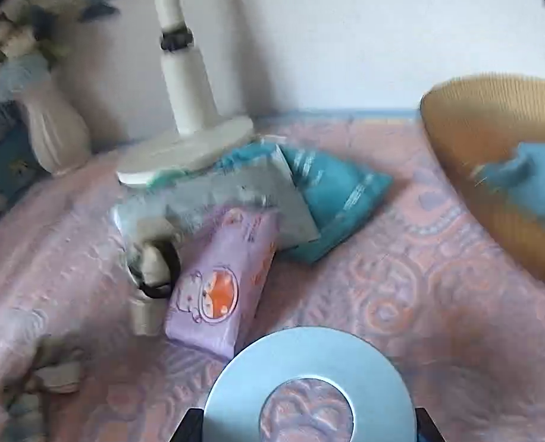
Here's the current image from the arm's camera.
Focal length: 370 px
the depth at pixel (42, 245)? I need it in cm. 32.9 cm
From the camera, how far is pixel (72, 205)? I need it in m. 0.379 m
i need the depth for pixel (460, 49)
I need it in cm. 35.2 cm
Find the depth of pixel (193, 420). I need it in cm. 9.4 cm
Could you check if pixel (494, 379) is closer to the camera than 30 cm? yes
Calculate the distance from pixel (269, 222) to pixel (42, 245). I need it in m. 0.270 m
